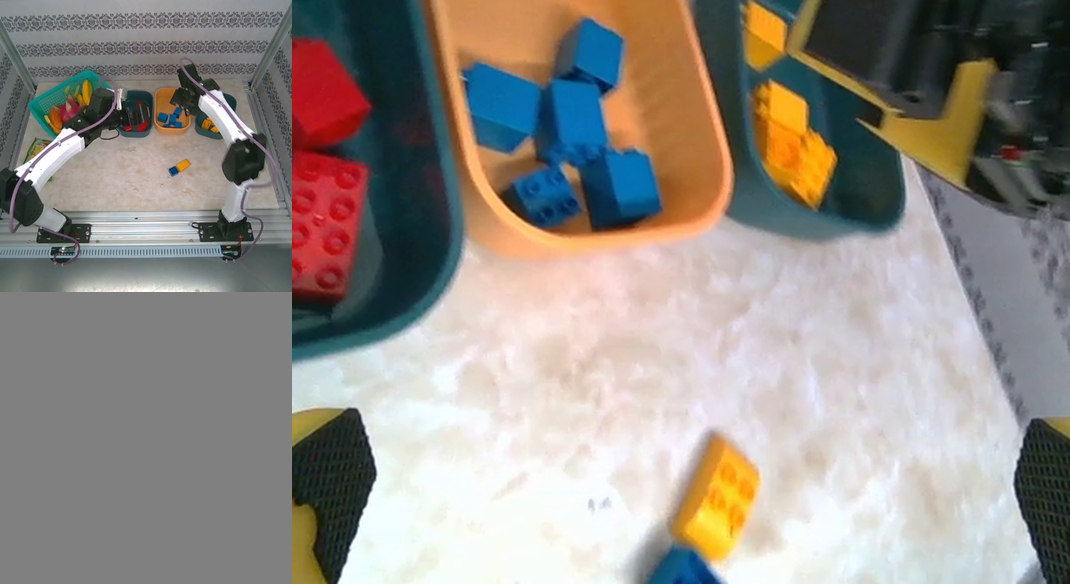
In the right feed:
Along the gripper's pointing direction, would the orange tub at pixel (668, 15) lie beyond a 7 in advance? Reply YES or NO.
YES

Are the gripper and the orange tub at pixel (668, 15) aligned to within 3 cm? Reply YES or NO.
YES

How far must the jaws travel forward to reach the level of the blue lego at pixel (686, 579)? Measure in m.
0.155 m

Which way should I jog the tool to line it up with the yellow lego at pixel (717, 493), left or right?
right

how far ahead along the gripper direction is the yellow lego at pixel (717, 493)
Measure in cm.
19.3 cm

